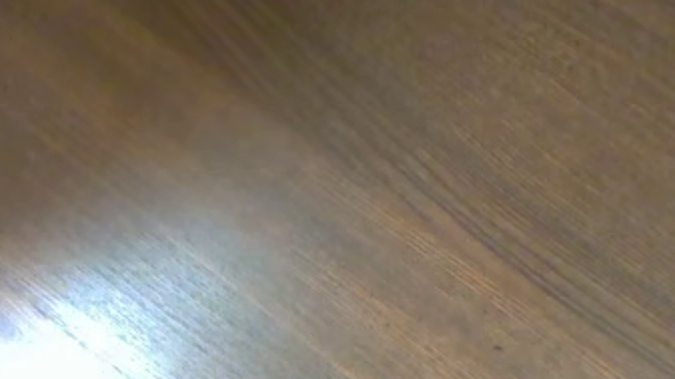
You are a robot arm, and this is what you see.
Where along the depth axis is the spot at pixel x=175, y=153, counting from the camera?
Approx. 411 mm
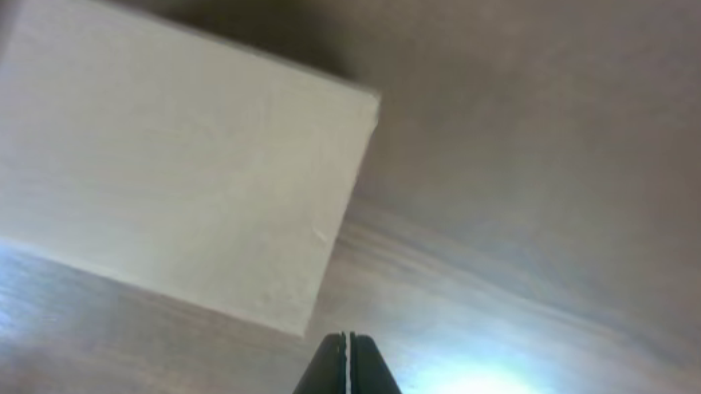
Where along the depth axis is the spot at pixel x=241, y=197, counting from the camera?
Approx. 238 mm
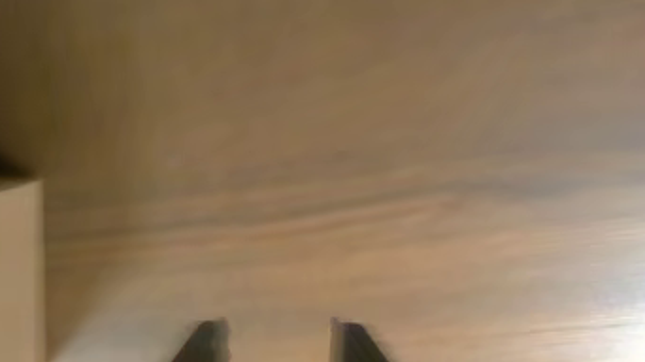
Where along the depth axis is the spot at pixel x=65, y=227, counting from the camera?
Approx. 386 mm
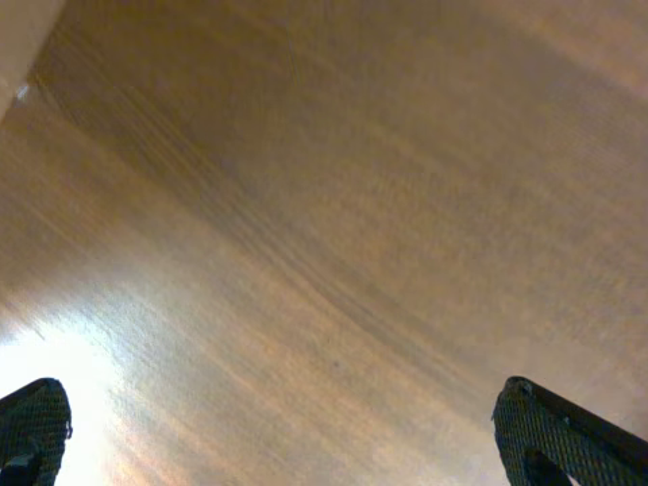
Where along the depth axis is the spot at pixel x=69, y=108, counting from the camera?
Approx. 422 mm
